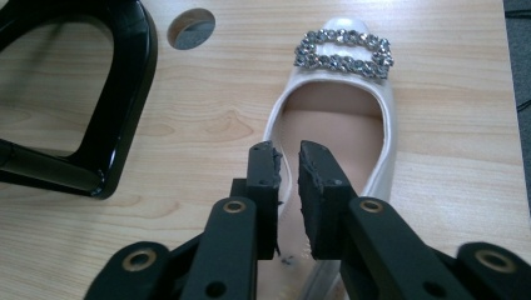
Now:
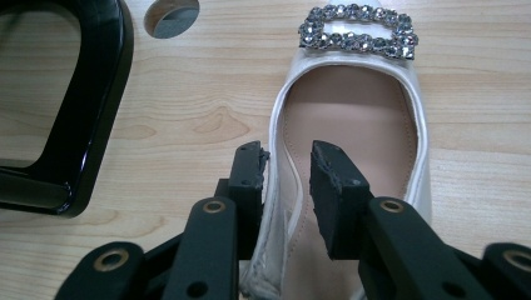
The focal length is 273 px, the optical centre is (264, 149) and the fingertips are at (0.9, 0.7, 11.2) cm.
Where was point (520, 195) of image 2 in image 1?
[476, 195]
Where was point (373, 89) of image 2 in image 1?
[355, 101]
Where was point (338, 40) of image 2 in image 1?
[325, 61]
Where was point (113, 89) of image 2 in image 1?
[139, 93]
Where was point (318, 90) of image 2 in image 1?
[310, 100]
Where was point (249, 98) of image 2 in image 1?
[254, 104]
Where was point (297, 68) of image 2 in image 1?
[292, 82]
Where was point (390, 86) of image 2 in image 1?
[368, 100]
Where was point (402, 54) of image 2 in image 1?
[377, 74]
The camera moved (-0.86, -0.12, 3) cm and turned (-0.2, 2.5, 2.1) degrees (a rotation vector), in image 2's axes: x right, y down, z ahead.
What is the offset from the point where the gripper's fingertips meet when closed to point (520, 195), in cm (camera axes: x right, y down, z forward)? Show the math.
In image 1: (476, 195)
Lens distortion: small
With the camera's turn undone = (476, 195) rotated by (0.2, -2.5, -2.1) degrees = (459, 185)
Parallax in x = 459 - 520 = -61 px
Pixels from centre = 459 - 264 = 195 px
Depth = (focal length * move right - pixels from centre * move ahead) / parallax = (273 * (-0.86) - 195 * 3) / (-61) = (-234.78 - 585) / (-61) = -819.78 / (-61) = 13.4 cm
Right of the camera = (x - centre x) * depth / focal length = (520 - 264) * 13.4 / 273 = 12.6 cm
Down from the camera = (y - centre y) * depth / focal length = (195 - 149) * 13.4 / 273 = 2.3 cm
From the fingertips = (right, down, depth) - fingertips = (12.6, 2.3, 13.4) - (0.9, 0.7, 11.2) = (11.7, 1.6, 2.2) cm
Between the fingers? no
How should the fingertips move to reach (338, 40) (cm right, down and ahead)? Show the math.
In image 1: (325, 61)
Lens distortion: small
With the camera's turn undone = (325, 61) rotated by (0.2, -2.5, -2.1) degrees = (309, 59)
Parallax in x = 309 - 338 = -29 px
Pixels from centre = 309 - 264 = 45 px
Depth = (focal length * move right - pixels from centre * move ahead) / parallax = (273 * (-0.86) - 45 * 3) / (-29) = (-234.78 - 135) / (-29) = -369.78 / (-29) = 12.8 cm
Right of the camera = (x - centre x) * depth / focal length = (338 - 264) * 12.8 / 273 = 3.5 cm
Down from the camera = (y - centre y) * depth / focal length = (40 - 149) * 12.8 / 273 = -5.1 cm
From the fingertips = (right, down, depth) - fingertips = (3.5, -5.1, 12.8) - (0.9, 0.7, 11.2) = (2.6, -5.8, 1.6) cm
Between the fingers? no
